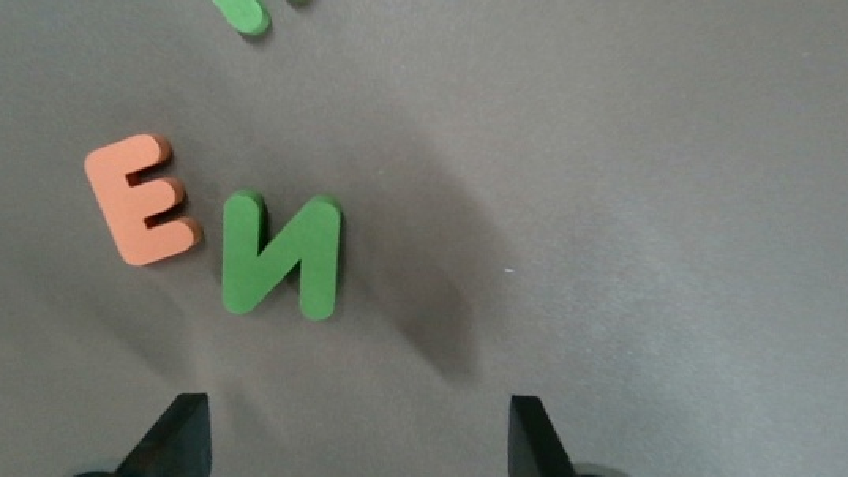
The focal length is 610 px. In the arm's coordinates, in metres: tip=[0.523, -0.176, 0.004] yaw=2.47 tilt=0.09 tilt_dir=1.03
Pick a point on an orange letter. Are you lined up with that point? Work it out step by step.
Orange letter: at (130, 201)
Spot straight below the gripper: (360, 416)
Offset right in the picture ≈ -0.057 m
Offset up in the picture ≈ 0.065 m
Picture right, in the arm's axes = (cos(yaw), sin(yaw)) = (cos(2.47), sin(2.47)) = (-0.783, 0.622)
Picture up, in the arm's axes = (-sin(yaw), cos(yaw)) = (-0.622, -0.783)
Move = offset right × picture right + offset up × picture up = -0.057 × (-0.783, 0.622) + 0.065 × (-0.622, -0.783) = (0.004, -0.086) m
New position = tip + move = (0.523, -0.176) + (0.004, -0.086) = (0.527, -0.262) m
Length of the move = √(0.004² + (-0.086)²) = 0.086 m
Lined up (within 0.02 m)? 0.086 ≥ 0.02, so no
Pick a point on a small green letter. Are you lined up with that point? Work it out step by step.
Small green letter: at (308, 240)
Spot straight below the gripper: (360, 416)
Offset right in the picture ≈ -0.011 m
Offset up in the picture ≈ 0.054 m
Picture right, in the arm's axes = (cos(yaw), sin(yaw)) = (cos(2.47), sin(2.47)) = (-0.783, 0.622)
Picture up, in the arm's axes = (-sin(yaw), cos(yaw)) = (-0.622, -0.783)
Move = offset right × picture right + offset up × picture up = -0.011 × (-0.783, 0.622) + 0.054 × (-0.622, -0.783) = (-0.025, -0.049) m
New position = tip + move = (0.523, -0.176) + (-0.025, -0.049) = (0.498, -0.225) m
Length of the move = √((-0.025)² + (-0.049)²) = 0.055 m
Lined up (within 0.02 m)? 0.055 ≥ 0.02, so no
